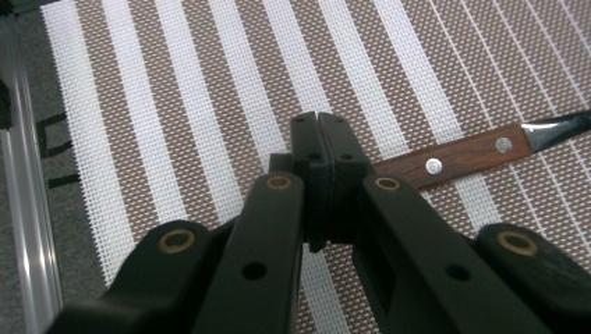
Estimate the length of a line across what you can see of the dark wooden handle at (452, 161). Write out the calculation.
Real size ≈ 1.2 cm
Edge pixels: (448, 143), (457, 176)
Size in the image = √((457 - 448)² + (176 - 143)²) = 34 px
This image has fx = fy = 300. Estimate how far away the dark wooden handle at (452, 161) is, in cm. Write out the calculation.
Distance = focal length · real size / size in the image = 300 · 1.2 / 34 = 10.6 cm
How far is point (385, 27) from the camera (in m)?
0.124
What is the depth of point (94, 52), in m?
0.123
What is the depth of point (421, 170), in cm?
10.3
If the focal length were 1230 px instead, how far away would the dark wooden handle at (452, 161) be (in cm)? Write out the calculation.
Distance = focal length · real size / size in the image = 1230 · 1.2 / 34 = 43.4 cm
